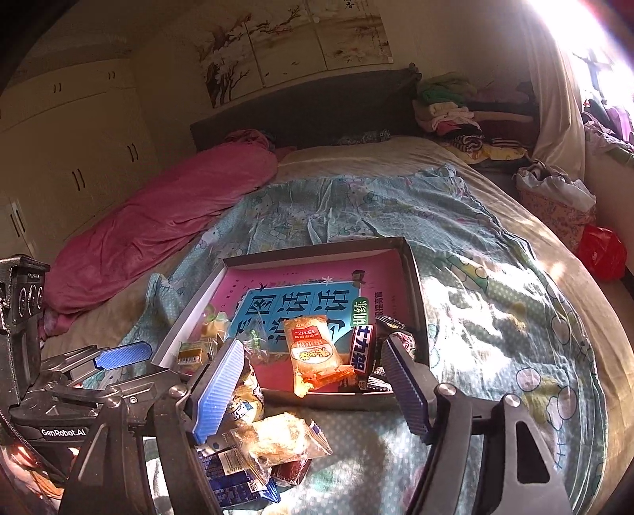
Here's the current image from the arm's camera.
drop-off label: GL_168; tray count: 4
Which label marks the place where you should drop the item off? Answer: GL_168
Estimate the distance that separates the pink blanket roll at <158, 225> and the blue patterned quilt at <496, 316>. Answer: approx. 79.8 cm
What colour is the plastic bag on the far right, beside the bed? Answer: The plastic bag is red.
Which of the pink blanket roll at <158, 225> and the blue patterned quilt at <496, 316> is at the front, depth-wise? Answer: the blue patterned quilt
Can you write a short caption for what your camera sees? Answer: Packaged snacks lie in and beside an open box on a bed, with black gripper arms reaching in from the front.
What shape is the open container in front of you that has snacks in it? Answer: It is a shallow rectangular box.
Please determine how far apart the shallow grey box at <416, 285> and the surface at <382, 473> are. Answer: approx. 19.0 cm
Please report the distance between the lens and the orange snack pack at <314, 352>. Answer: approx. 19.8 cm
